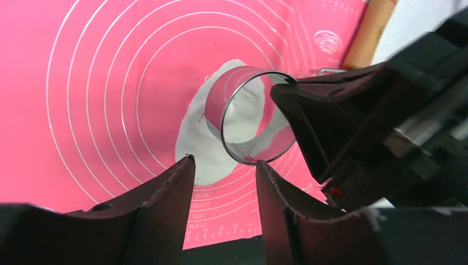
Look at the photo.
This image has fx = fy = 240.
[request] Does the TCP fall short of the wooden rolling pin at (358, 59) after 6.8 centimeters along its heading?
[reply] yes
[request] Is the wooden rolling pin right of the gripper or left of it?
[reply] right
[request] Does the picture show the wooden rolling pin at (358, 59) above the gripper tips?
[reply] yes
